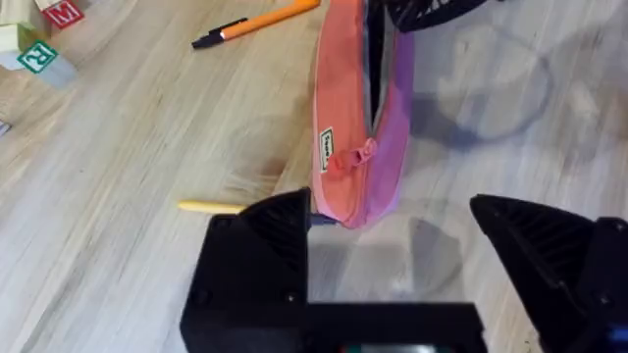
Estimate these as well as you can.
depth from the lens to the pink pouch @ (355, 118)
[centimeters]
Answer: About 26.1cm.
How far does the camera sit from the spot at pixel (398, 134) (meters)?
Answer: The depth is 0.287m.
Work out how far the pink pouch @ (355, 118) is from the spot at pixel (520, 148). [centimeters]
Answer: About 19.6cm apart.
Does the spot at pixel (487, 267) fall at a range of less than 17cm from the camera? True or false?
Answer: False
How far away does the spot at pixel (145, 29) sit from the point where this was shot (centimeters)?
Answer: It's about 38.5cm away.
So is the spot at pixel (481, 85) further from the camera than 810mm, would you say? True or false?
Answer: False
